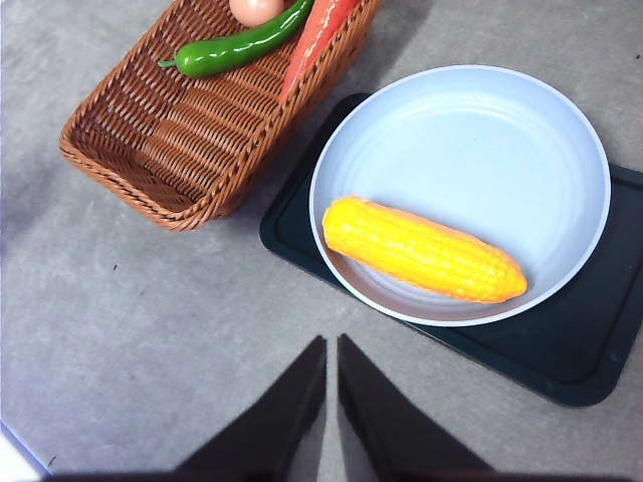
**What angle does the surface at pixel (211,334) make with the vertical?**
Approximately 90°.

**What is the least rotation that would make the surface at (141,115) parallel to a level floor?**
Approximately 77°.

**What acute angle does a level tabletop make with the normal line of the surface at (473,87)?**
Approximately 38°.

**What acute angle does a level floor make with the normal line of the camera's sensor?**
Approximately 61°.

